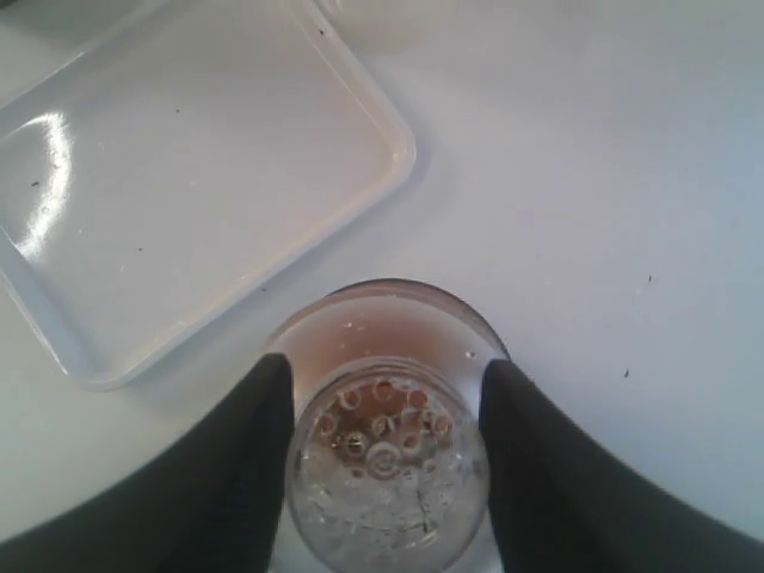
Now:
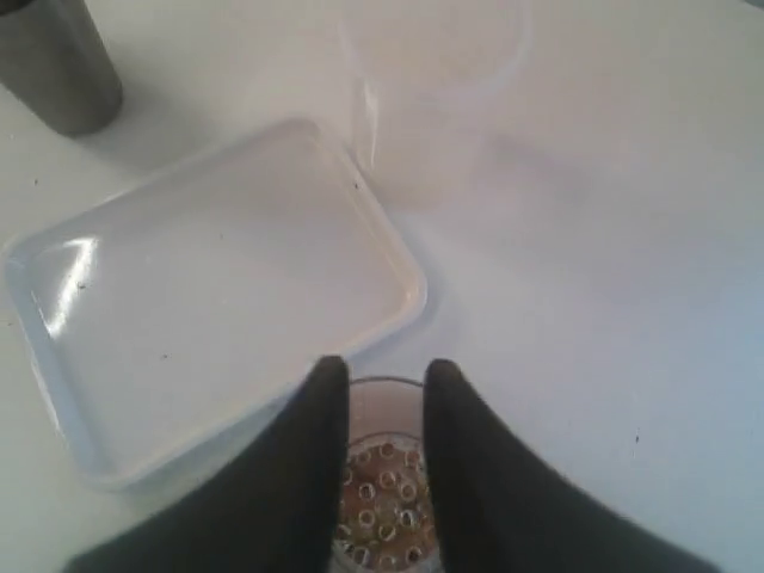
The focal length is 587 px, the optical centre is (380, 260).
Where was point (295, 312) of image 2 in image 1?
[273, 187]
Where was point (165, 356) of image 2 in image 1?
[141, 248]
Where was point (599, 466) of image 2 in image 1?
[608, 312]
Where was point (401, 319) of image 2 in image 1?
[389, 182]
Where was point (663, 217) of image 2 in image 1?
[678, 31]
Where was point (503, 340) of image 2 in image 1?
[501, 193]
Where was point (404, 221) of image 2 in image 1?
[382, 69]
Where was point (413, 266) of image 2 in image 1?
[397, 122]
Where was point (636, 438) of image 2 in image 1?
[647, 280]
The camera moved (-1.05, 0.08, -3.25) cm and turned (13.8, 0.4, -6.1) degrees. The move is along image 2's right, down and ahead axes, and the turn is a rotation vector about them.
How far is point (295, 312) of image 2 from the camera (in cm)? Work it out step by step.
In image 1: (273, 187)
Lens distortion: small
Without the rotation = (273, 187) rotated by (-13.8, -0.4, 6.1) degrees = (270, 318)
Disparity in x = 270 - 295 = -25 px
Pixels from centre = 270 - 380 = -110 px
Depth = (focal length · move right - pixels from centre · move ahead) / disparity = (587 · (-1.05) - (-110) · (-3.25)) / (-25) = (-616.35 - 357.5) / (-25) = -973.85 / (-25) = 39.0 cm
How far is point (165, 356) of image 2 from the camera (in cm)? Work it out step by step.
In image 1: (141, 248)
Lens distortion: small
Without the rotation = (141, 248) rotated by (-13.8, -0.4, 6.1) degrees = (127, 365)
Disparity in x = 127 - 165 = -38 px
Pixels from centre = 127 - 380 = -253 px
Depth = (focal length · move right - pixels from centre · move ahead) / disparity = (587 · (-1.05) - (-253) · (-3.25)) / (-38) = (-616.35 - 822.25) / (-38) = -1438.6 / (-38) = 37.9 cm
